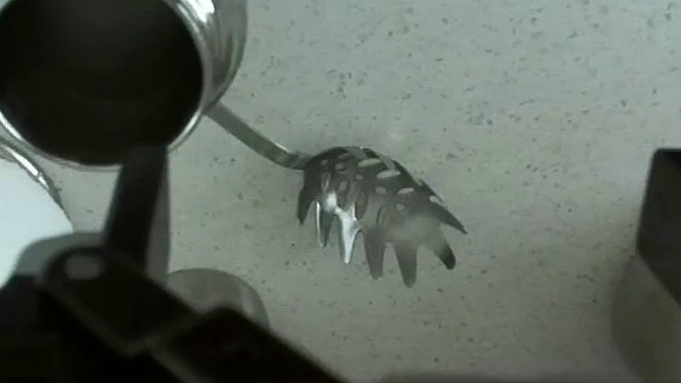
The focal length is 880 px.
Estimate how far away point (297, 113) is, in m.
0.45
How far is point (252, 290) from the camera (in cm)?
49.9
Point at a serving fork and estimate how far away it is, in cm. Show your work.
Location: (381, 205)
Edges: (308, 220), (365, 147)
Size in pixels = sqrt((365 - 308)^2 + (220 - 147)^2) = 93 px
Actual size: about 4.7 cm
Distance from the camera = focal length * actual size / size in pixels = 880 * 4.7 / 93 = 44.5 cm
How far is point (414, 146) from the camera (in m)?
0.46
